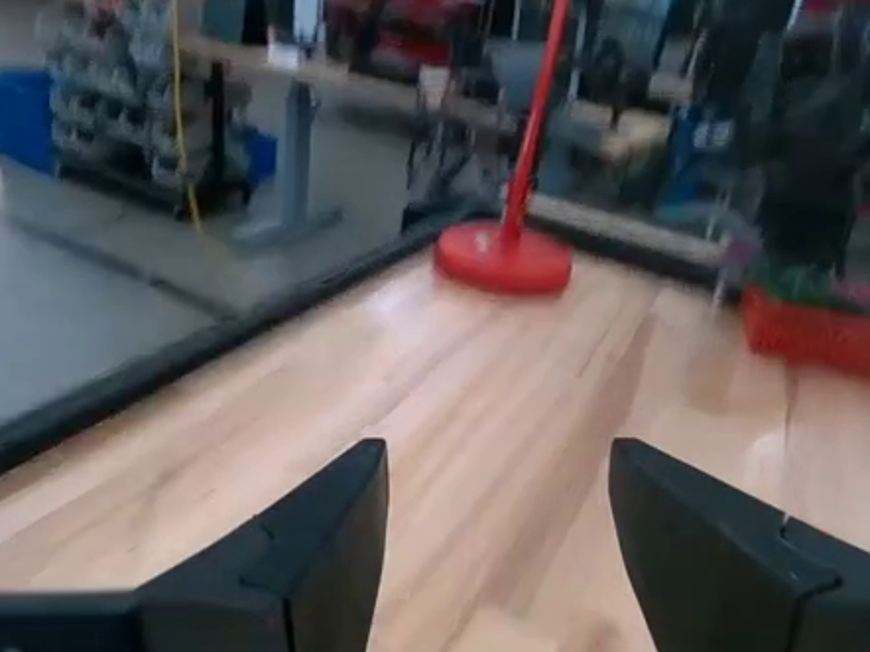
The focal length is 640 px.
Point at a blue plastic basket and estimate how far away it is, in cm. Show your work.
Pixel: (14, 87)
Opposite edges: (15, 68), (22, 165)
Size in the image = √((22 − 15)² + (165 − 68)²) = 97 px
True size ≈ 46.7 cm
Depth = focal length × true size ÷ size in the image = 640 × 46.7 ÷ 97 = 308.1 cm
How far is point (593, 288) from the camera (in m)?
0.69
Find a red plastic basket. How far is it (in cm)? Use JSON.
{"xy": [863, 345], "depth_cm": 56.6}
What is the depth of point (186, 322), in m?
2.18
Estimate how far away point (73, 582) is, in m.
0.29
